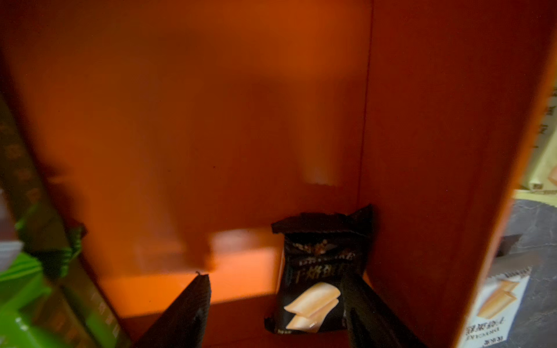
which one is more distant the black cookie packet seen at <314, 271> or the point at <213, 321> the point at <213, 321>
Find the real distance, not the image one, between the point at <264, 168> and the black cookie packet seen at <314, 271>. 0.050 metres
How far into the scene is the point at <366, 56>, counting from the camera? 0.081 metres
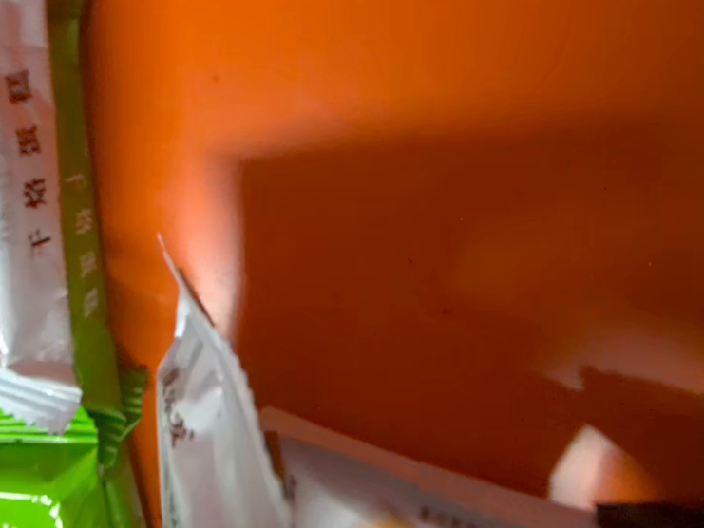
Find the real distance, not the image one, between the point at <56, 379> and the point at <611, 179>. 0.094 metres
How far into the scene is the point at <610, 265>, counting from the camera? 0.106 metres
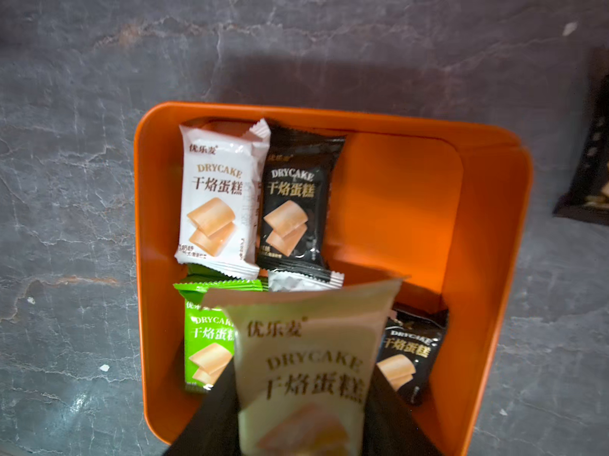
Find the real distance, not the image one, between the white packet seen at <215, 198> and the point at <426, 332>. 0.156 metres
How far into the scene is the point at <142, 324>, counting from the camera? 0.143 metres
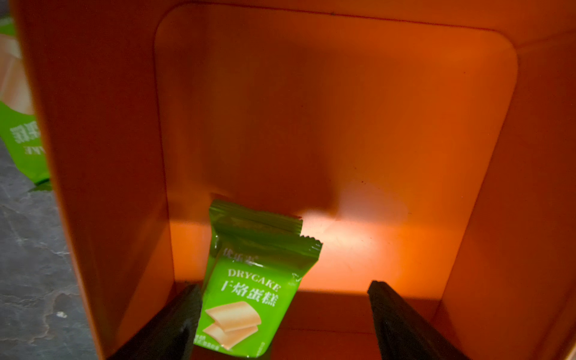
Find the real distance, not the image one, between the point at <492, 112> and the green packet seen at <246, 299>. 0.158 metres
How far into the scene is the point at <381, 239>, counting from the camera? 0.128 metres
